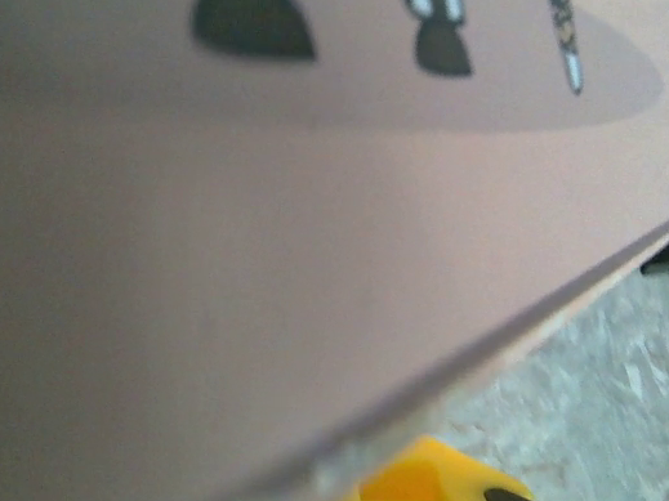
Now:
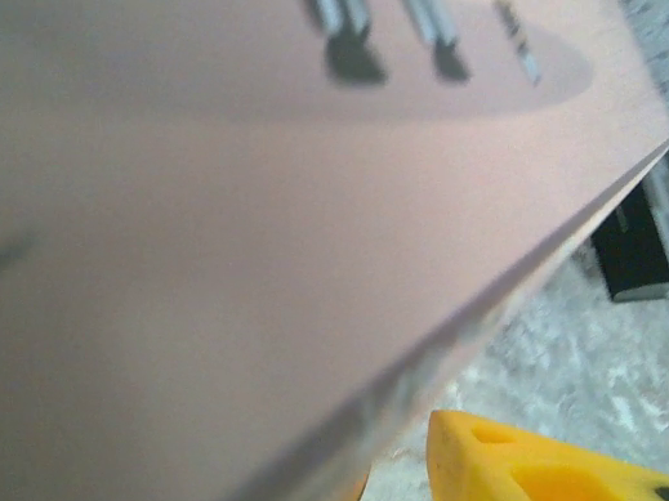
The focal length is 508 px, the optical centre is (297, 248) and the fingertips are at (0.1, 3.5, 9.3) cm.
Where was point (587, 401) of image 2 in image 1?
[605, 371]
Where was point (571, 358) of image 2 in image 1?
[597, 331]
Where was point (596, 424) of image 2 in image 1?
[609, 392]
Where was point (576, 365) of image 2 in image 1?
[601, 337]
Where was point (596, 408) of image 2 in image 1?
[611, 377]
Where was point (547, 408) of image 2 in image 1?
[569, 380]
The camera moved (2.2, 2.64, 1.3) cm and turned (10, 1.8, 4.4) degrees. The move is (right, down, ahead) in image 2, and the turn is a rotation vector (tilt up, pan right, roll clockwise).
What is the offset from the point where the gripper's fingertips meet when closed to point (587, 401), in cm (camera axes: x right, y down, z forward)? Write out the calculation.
Match in image 1: (605, 371)
Lens distortion: small
Without the rotation = (605, 371) rotated by (-10, -1.8, -4.4) degrees = (612, 441)
Shift in y = 441 - 401 = 40 px
Pixels from centre = 441 - 248 = 193 px
Depth = (focal length * move down - pixels from centre * move ahead) / shift = (508 * 2.64 - 193 * 1.3) / 40 = (1341.12 - 250.9) / 40 = 1090.22 / 40 = 27.3 cm
Right of the camera ~ 15.8 cm
Down from the camera ~ 8.3 cm
Offset = (right, down, depth) - fingertips = (15.8, 8.3, 27.3) - (0.1, 3.5, 9.3) = (15.7, 4.8, 18.0) cm
Would the fingertips close on that exact spot? no
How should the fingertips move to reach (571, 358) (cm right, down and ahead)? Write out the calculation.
Match in image 1: (597, 331)
Lens distortion: small
Without the rotation = (597, 331) rotated by (-10, -1.8, -4.4) degrees = (596, 399)
Shift in y = 399 - 358 = 41 px
Pixels from centre = 399 - 248 = 151 px
Depth = (focal length * move down - pixels from centre * move ahead) / shift = (508 * 2.64 - 151 * 1.3) / 41 = (1341.12 - 196.3) / 41 = 1144.82 / 41 = 27.9 cm
Right of the camera ~ 15.3 cm
Down from the camera ~ 6.1 cm
Offset = (right, down, depth) - fingertips = (15.3, 6.1, 27.9) - (0.1, 3.5, 9.3) = (15.2, 2.6, 18.6) cm
Would the fingertips close on that exact spot? no
